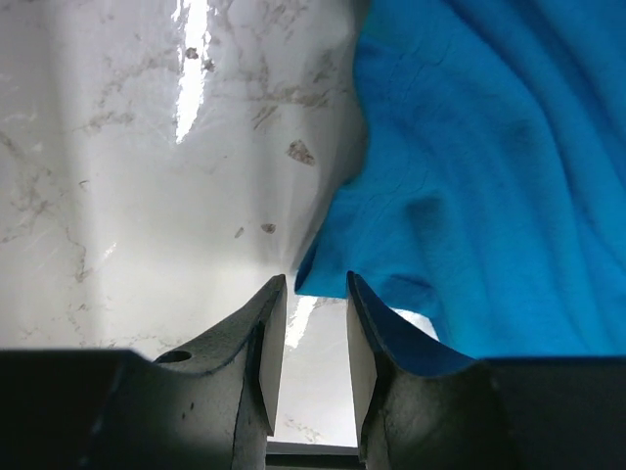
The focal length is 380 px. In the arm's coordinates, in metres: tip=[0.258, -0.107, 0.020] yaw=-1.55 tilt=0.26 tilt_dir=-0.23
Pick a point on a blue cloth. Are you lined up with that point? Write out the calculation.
Blue cloth: at (481, 217)
Going straight down, the gripper lands at: (312, 265)
Offset right in the picture ~ 0.066 m
Offset up in the picture ~ 0.022 m
Picture right, in the arm's axes = (cos(yaw), sin(yaw)) = (cos(-1.55), sin(-1.55)) = (0.021, -1.000)
Picture up, in the arm's axes = (-sin(yaw), cos(yaw)) = (1.000, 0.021)
Move = offset right * picture right + offset up * picture up = 0.066 * (0.021, -1.000) + 0.022 * (1.000, 0.021) = (0.023, -0.066) m
New position = tip + move = (0.258, -0.107) + (0.023, -0.066) = (0.281, -0.173) m
Distance to move = sqrt(0.023**2 + (-0.066)**2) = 0.070 m
Lined up (within 0.02 m)? 0.070 >= 0.02, so no
